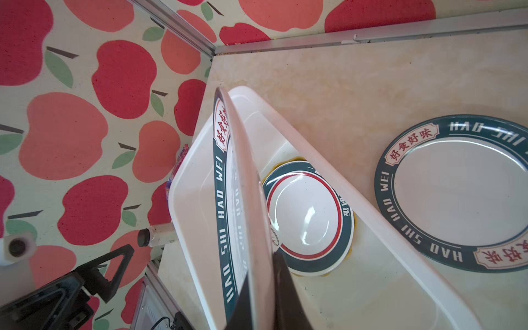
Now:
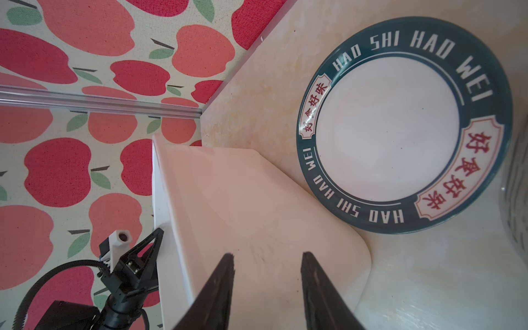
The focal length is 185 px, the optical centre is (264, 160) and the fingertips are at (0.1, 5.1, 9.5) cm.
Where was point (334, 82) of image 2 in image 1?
[440, 136]
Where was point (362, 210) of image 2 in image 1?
[424, 240]
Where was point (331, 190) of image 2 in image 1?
[397, 215]
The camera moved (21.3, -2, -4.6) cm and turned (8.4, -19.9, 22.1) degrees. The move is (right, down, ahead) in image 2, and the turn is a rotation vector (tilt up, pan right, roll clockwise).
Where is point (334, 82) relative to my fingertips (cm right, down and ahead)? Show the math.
Match in image 1: (440, 136)
Lens distortion: small
Without the rotation = (440, 136) rotated by (-8.4, 19.9, -22.1) degrees = (579, 44)
Disparity in x = 579 − 334 = 245 px
Pixels from centre = 579 − 264 = 315 px
Depth = (focal length × move right − pixels from centre × move ahead) / disparity = (185 × 21.3 − 315 × (-4.6)) / 245 = (3940.5 − (-1449)) / 245 = 5389.5 / 245 = 22.0 cm
Right of the camera ≈ 8.3 cm
Down from the camera ≈ -8.6 cm
Offset = (right, down, depth) − fingertips = (8.3, -8.6, 22.0) − (0.1, 5.1, 9.5) = (8.2, -13.7, 12.5) cm
Between the fingers? no
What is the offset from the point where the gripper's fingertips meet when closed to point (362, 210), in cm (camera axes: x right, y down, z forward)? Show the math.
Match in image 1: (424, 240)
Lens distortion: small
Without the rotation = (424, 240) rotated by (-8.4, 19.9, -22.1) degrees = (665, 202)
Disparity in x = 665 − 362 = 303 px
Pixels from centre = 665 − 264 = 401 px
Depth = (focal length × move right − pixels from centre × move ahead) / disparity = (185 × 21.3 − 401 × (-4.6)) / 303 = (3940.5 − (-1844.6)) / 303 = 5785.1 / 303 = 19.1 cm
Right of the camera ≈ 10.1 cm
Down from the camera ≈ 4.8 cm
Offset = (right, down, depth) − fingertips = (10.1, 4.8, 19.1) − (0.1, 5.1, 9.5) = (10.0, -0.3, 9.6) cm
Between the fingers? no
